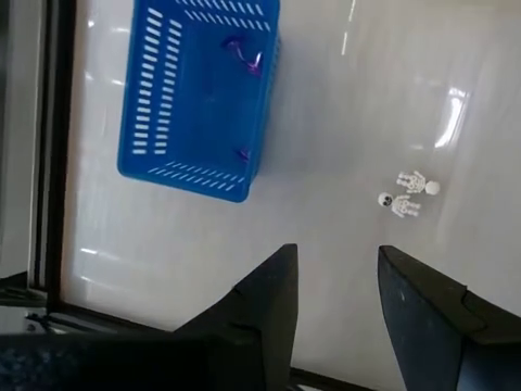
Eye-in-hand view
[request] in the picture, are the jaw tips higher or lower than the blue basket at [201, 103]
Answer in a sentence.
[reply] The jaw tips are lower in the picture.
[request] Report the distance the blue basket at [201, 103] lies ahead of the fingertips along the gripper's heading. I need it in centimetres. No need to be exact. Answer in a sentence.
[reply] Measured along the approach axis, the fingertips are short of the blue basket by 23 cm.
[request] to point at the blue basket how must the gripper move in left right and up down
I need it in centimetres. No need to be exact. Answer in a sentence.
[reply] Pointing the fingers straight at the blue basket calls for a shift of 11 cm left and 3 cm up.
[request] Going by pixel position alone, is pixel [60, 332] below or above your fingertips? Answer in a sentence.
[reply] In the picture, pixel [60, 332] is below the fingertips.
